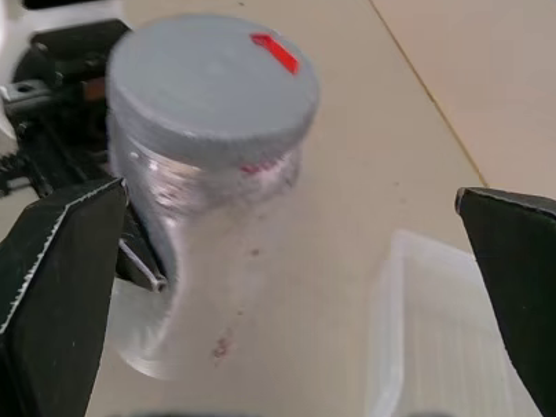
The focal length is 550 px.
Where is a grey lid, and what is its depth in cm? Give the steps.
Pixel: (205, 94)
Edges: (108, 91), (318, 91)
Size in pixels = 318 - 108 = 210 px
Real size ≈ 4.6 cm
Depth = focal length · real size / size in pixels = 550 · 4.6 / 210 = 12.0 cm
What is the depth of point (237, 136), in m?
0.107
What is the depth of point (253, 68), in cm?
12.4
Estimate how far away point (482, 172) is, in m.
0.446
